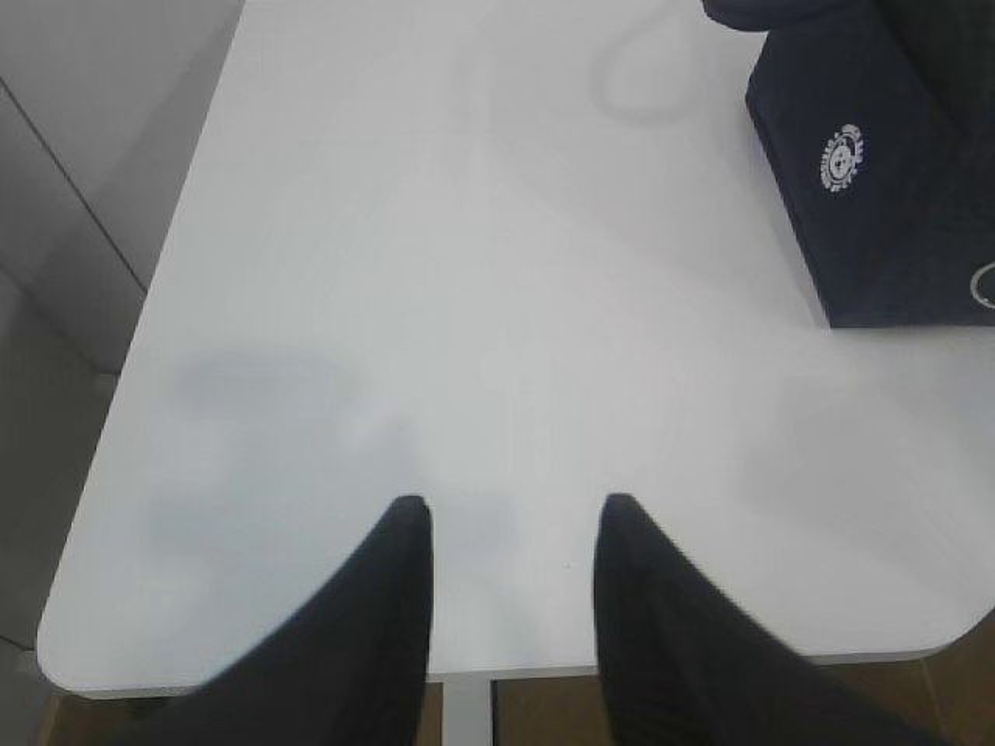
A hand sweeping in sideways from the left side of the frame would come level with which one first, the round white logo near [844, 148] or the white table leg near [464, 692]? The white table leg.
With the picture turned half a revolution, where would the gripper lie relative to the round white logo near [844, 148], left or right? Right.
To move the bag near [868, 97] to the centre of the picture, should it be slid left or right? Left.
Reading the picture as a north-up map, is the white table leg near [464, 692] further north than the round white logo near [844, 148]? No.
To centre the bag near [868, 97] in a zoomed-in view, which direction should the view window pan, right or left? Right.
